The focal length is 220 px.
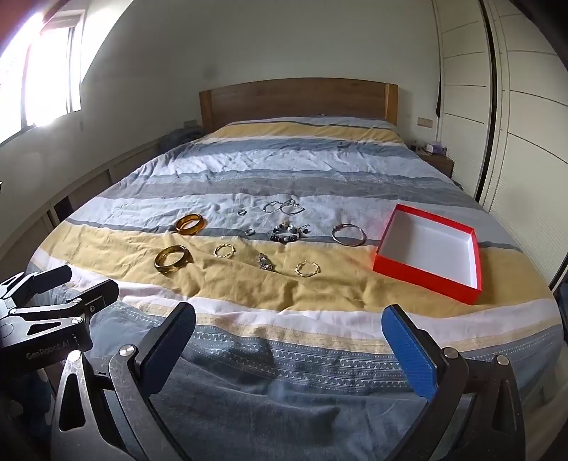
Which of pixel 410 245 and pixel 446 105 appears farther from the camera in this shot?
pixel 446 105

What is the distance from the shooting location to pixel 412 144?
1.679 m

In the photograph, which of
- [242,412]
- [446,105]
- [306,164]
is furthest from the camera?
[446,105]

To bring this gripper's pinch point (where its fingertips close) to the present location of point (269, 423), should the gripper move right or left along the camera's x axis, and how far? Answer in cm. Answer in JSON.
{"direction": "left", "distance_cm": 2.1}

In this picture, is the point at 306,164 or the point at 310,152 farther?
the point at 310,152

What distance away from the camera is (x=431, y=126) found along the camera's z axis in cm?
159.3

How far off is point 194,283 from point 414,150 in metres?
1.895

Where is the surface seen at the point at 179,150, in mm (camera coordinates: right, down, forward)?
(-765, -633, 1292)

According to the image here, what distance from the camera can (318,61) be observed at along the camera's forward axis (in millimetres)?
1425

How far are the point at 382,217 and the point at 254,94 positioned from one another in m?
1.802

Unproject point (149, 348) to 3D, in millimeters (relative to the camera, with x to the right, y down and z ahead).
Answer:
(-53, 40, 63)

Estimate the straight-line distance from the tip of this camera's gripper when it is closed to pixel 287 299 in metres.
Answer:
0.197

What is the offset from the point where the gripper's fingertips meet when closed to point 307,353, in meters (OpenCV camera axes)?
(0.020, 0.096, 0.105)

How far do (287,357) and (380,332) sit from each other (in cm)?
12.5

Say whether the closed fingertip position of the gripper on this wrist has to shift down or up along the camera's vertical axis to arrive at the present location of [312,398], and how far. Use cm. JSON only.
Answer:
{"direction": "down", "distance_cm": 14.0}

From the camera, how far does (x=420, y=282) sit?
0.301 metres

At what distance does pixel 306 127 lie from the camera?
1441 mm

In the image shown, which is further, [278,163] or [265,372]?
[278,163]

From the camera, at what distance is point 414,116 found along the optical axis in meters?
1.579

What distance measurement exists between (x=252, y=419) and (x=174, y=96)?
8.380 ft

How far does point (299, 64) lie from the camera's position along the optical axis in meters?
1.460

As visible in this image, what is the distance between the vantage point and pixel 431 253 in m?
0.374

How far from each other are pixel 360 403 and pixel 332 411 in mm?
33

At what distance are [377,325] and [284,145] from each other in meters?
1.089

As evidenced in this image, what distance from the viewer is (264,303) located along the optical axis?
0.316 m

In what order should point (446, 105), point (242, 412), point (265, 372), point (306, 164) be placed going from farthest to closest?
1. point (446, 105)
2. point (306, 164)
3. point (265, 372)
4. point (242, 412)

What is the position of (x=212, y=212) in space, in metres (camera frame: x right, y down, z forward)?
(-0.195, -0.073, 0.530)
